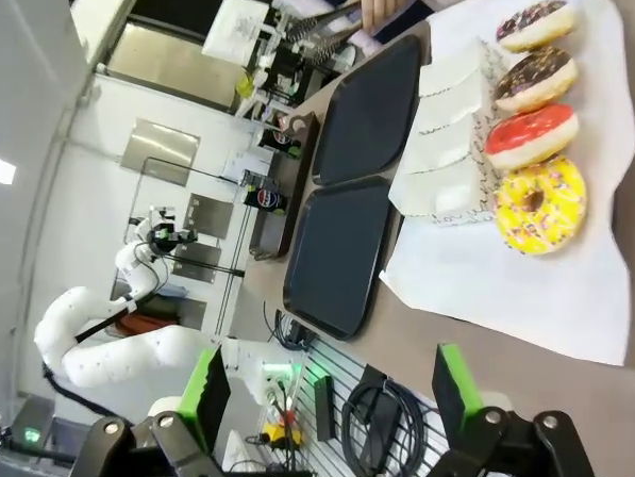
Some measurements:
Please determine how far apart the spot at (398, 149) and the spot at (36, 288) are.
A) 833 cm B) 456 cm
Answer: B)
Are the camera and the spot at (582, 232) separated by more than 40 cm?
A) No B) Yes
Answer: A)
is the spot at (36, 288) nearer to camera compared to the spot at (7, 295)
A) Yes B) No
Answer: B)
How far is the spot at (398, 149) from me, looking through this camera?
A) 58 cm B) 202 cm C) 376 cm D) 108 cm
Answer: A)
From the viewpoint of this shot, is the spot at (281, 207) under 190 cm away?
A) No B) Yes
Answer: B)
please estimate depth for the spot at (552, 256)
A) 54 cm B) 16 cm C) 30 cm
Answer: C)
